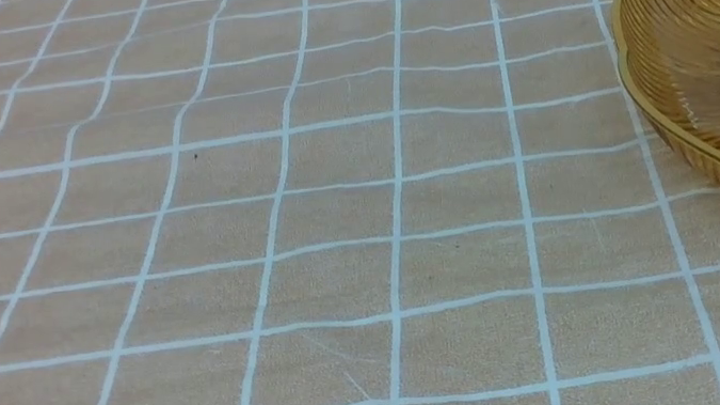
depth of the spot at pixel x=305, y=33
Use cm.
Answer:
I'd say 49.4 cm.
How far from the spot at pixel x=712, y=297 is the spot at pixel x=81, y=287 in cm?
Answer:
Around 22.5 cm, point to point.
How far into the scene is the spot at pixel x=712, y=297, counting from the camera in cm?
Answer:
About 29.5 cm.
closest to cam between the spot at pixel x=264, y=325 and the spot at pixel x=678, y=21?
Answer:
That would be the spot at pixel x=264, y=325.
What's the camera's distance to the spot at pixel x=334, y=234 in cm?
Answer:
Somewhere near 36.0 cm.
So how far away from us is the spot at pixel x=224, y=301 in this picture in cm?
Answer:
About 34.3 cm.
